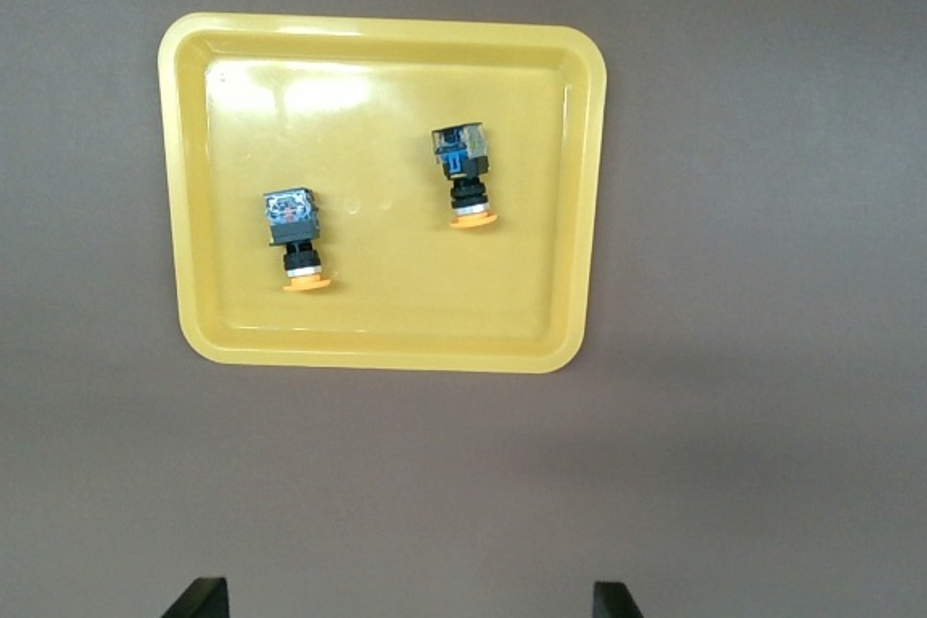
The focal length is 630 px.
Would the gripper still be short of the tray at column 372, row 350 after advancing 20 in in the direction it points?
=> no
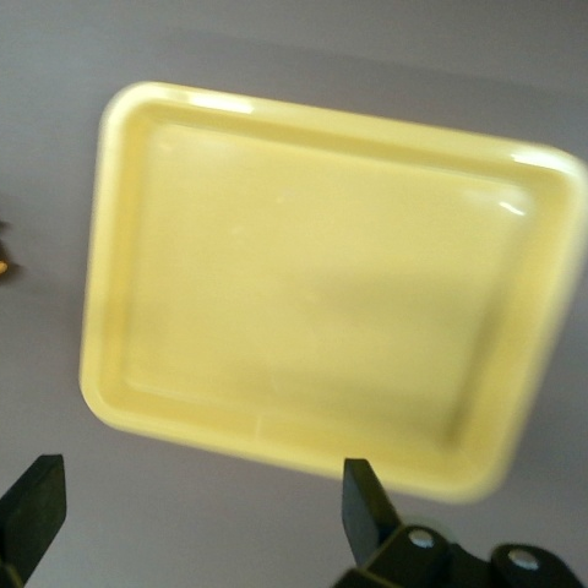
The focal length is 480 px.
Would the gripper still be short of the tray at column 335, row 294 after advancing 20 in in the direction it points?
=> no
